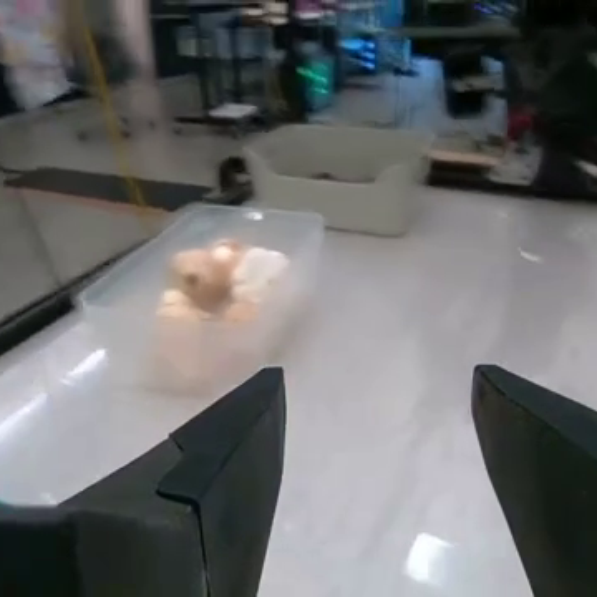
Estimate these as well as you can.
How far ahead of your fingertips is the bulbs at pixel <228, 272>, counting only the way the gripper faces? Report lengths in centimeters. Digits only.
32.8
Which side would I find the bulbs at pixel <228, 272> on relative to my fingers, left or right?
left
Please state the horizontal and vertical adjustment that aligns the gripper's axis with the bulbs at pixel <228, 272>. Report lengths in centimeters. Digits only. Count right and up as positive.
(-9.2, -7.2)
